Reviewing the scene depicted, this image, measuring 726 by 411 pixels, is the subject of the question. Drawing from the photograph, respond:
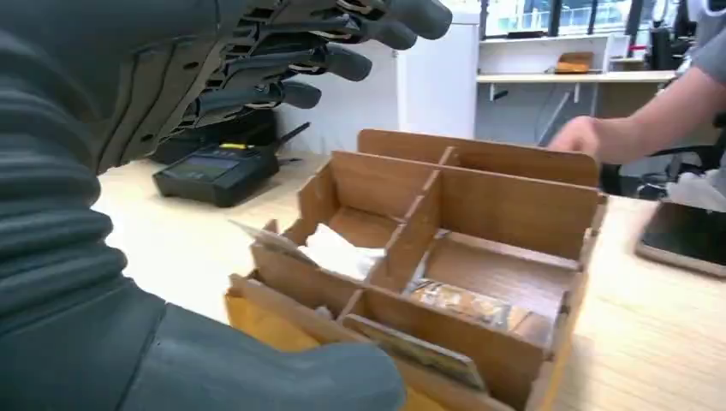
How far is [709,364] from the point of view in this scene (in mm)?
246

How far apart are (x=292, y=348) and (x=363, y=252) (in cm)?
8.0

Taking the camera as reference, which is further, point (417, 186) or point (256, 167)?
point (256, 167)

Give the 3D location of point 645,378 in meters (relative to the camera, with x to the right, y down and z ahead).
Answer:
(0.178, 0.108, 0.237)

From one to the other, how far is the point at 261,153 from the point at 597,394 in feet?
1.742

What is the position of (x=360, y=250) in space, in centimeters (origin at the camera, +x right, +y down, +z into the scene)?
(-0.9, 2.8, 26.9)

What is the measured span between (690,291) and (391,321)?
29.4cm

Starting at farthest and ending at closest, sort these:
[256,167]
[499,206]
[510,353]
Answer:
[256,167] > [499,206] > [510,353]

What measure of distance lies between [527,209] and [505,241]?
0.031 meters

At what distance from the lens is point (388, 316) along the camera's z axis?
0.670 feet

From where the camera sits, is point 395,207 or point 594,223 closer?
point 594,223

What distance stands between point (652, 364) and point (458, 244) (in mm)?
152

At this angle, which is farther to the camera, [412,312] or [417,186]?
[417,186]

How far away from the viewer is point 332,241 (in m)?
0.277

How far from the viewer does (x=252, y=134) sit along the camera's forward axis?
2.326 ft

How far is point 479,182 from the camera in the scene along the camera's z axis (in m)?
0.242

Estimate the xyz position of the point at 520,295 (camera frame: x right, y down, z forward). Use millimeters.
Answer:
(92, 52, 228)

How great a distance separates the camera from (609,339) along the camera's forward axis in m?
0.271

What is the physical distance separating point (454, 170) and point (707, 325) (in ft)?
0.770

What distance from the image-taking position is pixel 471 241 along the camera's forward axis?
266 mm

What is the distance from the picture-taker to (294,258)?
234mm

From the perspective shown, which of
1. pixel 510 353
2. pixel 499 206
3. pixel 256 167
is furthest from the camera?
pixel 256 167

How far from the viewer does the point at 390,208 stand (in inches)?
11.69
